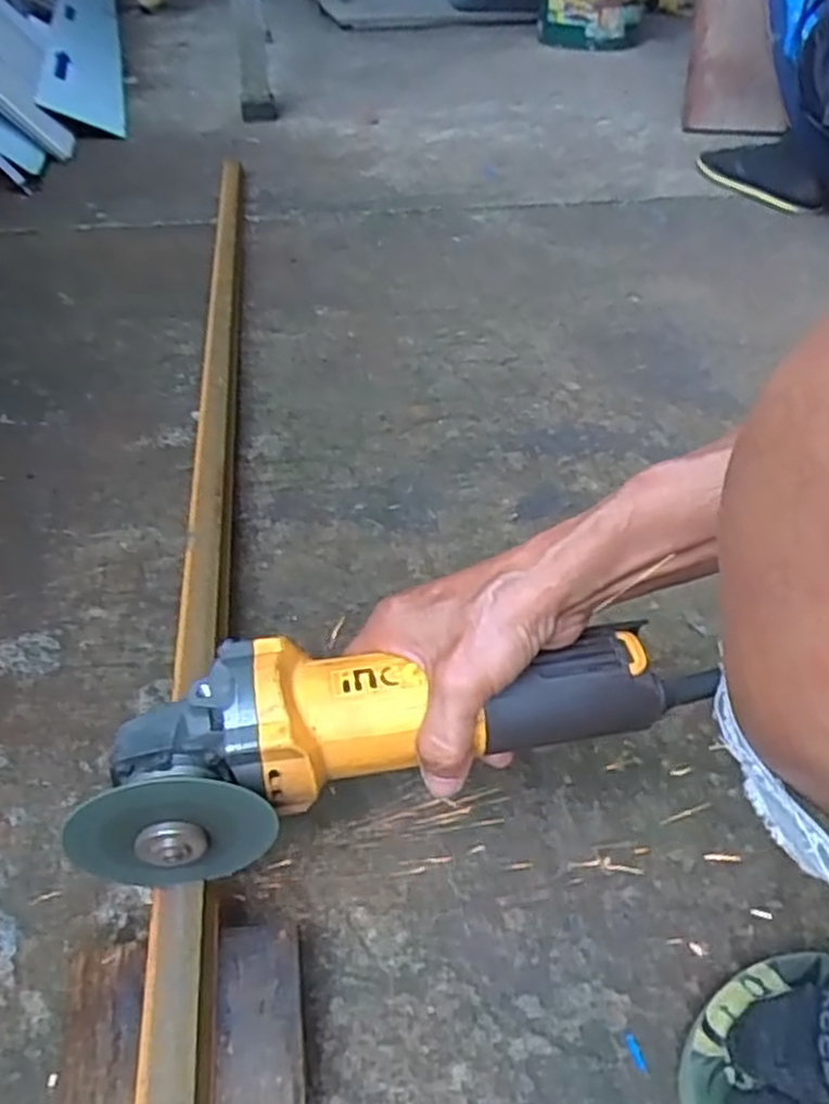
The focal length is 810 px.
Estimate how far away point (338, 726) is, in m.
0.363
